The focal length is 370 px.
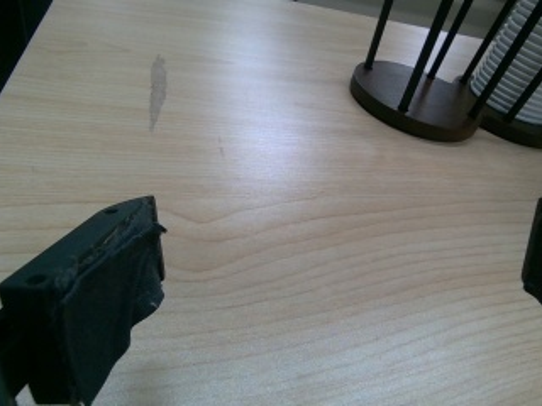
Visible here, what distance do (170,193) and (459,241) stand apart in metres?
0.15

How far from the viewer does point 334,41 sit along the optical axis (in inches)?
14.53

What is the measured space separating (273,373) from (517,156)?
257 mm

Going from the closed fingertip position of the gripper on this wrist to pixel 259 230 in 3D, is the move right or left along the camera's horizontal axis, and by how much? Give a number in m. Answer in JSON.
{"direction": "left", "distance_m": 0.025}

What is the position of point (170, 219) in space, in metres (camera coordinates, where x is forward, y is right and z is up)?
(0.160, -0.042, -0.007)

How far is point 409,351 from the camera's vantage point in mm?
133

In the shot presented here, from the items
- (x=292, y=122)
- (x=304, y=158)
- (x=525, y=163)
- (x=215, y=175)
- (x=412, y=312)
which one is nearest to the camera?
(x=412, y=312)

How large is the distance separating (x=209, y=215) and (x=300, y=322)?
62 millimetres

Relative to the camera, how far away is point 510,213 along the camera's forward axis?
0.21 meters

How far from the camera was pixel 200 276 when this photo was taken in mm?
142

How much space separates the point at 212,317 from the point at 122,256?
6.4 centimetres

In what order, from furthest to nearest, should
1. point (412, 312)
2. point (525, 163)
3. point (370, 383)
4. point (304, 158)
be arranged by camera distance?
point (525, 163) > point (304, 158) > point (412, 312) > point (370, 383)

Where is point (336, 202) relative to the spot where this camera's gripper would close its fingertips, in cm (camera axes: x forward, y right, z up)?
(7.8, 1.4, 0.2)

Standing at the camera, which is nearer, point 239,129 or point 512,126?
point 239,129

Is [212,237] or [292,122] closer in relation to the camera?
[212,237]

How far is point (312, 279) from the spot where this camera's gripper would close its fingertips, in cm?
4.9

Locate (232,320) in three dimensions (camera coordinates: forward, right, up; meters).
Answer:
(0.131, -0.013, -0.041)

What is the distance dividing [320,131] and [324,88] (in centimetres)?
6.2

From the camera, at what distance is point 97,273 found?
0.07 m

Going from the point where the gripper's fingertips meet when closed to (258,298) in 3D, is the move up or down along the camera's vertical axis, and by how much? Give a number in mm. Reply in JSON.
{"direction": "down", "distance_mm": 34}

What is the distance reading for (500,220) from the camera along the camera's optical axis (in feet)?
0.67

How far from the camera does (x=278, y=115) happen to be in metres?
0.24

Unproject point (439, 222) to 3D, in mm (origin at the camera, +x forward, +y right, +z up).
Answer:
(192, 92, -11)

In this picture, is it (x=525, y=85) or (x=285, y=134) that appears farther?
(x=525, y=85)

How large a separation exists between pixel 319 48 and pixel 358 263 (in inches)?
9.92

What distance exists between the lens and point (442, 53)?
0.30 m

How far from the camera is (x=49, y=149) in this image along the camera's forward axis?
0.580 feet
